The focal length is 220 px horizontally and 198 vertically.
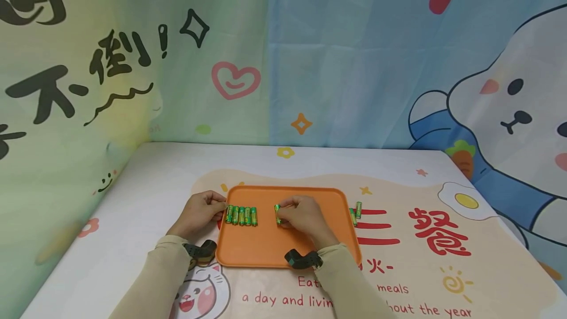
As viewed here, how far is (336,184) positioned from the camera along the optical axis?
60.7 centimetres

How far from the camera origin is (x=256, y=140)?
27.54 inches

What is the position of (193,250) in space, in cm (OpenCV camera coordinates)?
(-15.7, 19.1, 41.4)

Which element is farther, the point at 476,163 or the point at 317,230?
the point at 476,163

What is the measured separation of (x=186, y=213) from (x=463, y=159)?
2.650ft

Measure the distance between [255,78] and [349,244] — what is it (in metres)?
0.489

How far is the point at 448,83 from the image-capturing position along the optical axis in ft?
1.908

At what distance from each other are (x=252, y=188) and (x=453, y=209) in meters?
0.522

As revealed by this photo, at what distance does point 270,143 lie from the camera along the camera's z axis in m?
0.711

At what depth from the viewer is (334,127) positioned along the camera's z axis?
2.176 feet

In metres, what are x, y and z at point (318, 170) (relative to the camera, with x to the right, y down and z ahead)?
(0.124, 0.036, 0.643)

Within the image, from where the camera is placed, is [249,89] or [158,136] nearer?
[249,89]

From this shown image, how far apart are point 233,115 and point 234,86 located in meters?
0.103

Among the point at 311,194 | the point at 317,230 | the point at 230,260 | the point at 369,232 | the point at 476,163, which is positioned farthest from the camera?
the point at 476,163

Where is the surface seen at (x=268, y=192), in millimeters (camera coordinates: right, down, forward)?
(-18, 96, 569)

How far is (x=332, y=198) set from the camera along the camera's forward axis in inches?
21.79

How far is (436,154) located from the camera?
719 mm

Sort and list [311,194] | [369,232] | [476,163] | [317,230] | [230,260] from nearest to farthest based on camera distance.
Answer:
[317,230], [230,260], [369,232], [311,194], [476,163]

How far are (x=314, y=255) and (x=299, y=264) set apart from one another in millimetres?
32

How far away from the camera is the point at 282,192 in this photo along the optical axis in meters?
0.575

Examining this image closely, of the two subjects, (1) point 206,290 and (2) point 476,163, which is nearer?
(1) point 206,290

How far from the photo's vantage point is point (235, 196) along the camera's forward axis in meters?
0.555

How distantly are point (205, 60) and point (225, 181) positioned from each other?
1.127ft
